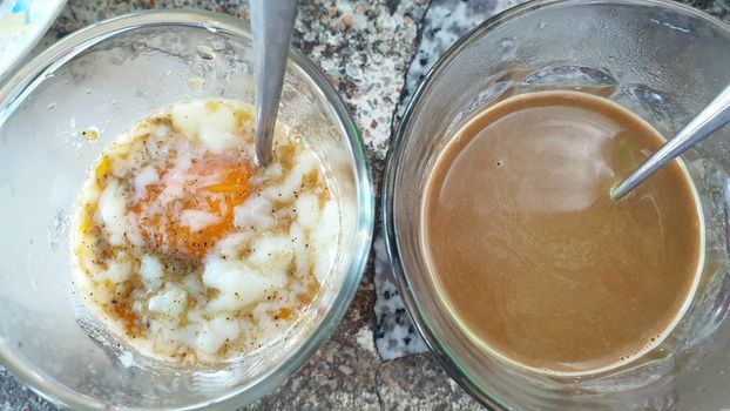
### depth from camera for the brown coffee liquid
31.5cm

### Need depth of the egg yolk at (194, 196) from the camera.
32.1cm

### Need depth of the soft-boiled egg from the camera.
31.9cm

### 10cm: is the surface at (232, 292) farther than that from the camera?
yes

